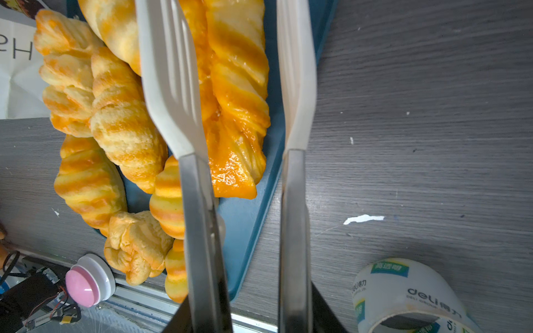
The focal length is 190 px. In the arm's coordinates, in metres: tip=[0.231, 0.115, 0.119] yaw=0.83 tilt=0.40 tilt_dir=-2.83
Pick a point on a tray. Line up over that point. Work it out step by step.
Tray: at (243, 213)
Going straight down, the gripper lands at: (289, 192)
Gap right in the image ≈ -0.049 m
Gap up in the image ≈ -0.028 m
Image right, in the arm's axes = (cos(yaw), sin(yaw)) = (cos(0.83), sin(0.83)) = (0.675, 0.738)
Image up, in the arm's axes = (-sin(yaw), cos(yaw)) = (-0.738, 0.675)
Move = gap right * image right + gap up * image up = -0.049 * (0.675, 0.738) + (-0.028) * (-0.738, 0.675) = (-0.012, -0.055) m
New position = tip + move = (0.231, 0.115) + (-0.012, -0.055) = (0.219, 0.060) m
Distance to move = sqrt((-0.012)^2 + (-0.055)^2) = 0.056 m
Lined up to begin with (within 0.02 m)? 0.056 >= 0.02, so no
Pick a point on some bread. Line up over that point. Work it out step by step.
Bread: at (87, 183)
Going straight down, the gripper lands at: (289, 192)
Gap right in the image ≈ -0.228 m
Gap up in the image ≈ 0.000 m
Image right, in the arm's axes = (cos(yaw), sin(yaw)) = (cos(0.83), sin(0.83)) = (0.675, 0.738)
Image up, in the arm's axes = (-sin(yaw), cos(yaw)) = (-0.738, 0.675)
Move = gap right * image right + gap up * image up = -0.228 * (0.675, 0.738) + 0.000 * (-0.738, 0.675) = (-0.154, -0.168) m
New position = tip + move = (0.231, 0.115) + (-0.154, -0.168) = (0.077, -0.053) m
Distance to move = sqrt((-0.154)^2 + (-0.168)^2) = 0.228 m
Lined up to begin with (within 0.02 m)? 0.228 >= 0.02, so no
